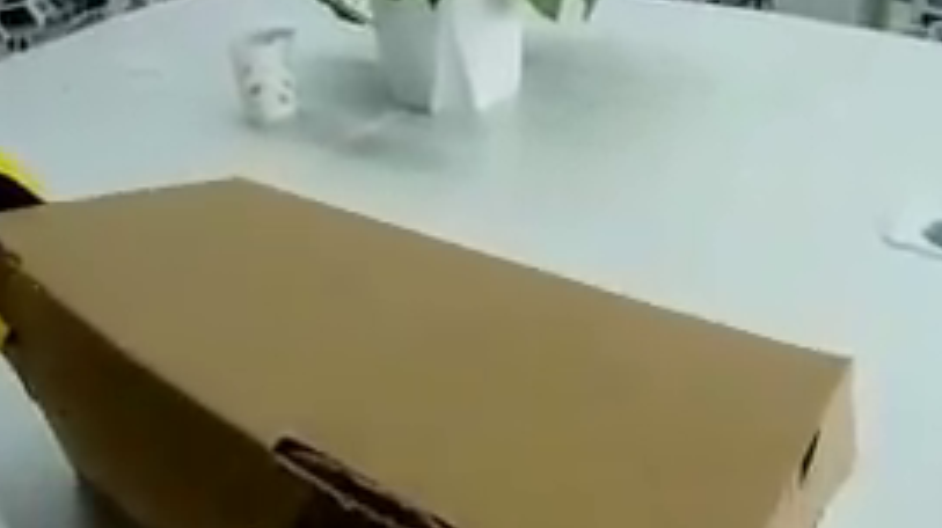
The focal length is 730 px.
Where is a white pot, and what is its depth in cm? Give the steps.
Position in the image: (450, 57)
Endpoints: (380, 58), (518, 40)
Apparent size = √((518 - 380)² + (58 - 40)²) = 139 px
Physical size ≈ 13.3 cm
Distance from the camera = focal length × physical size / apparent size = 730 × 13.3 / 139 = 69.8 cm
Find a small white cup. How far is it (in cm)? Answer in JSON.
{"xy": [262, 57], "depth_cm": 67.7}
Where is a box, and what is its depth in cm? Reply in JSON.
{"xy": [533, 467], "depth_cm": 12.2}
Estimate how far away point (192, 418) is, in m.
0.134
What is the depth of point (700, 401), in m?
0.144
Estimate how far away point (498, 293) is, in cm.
18.8
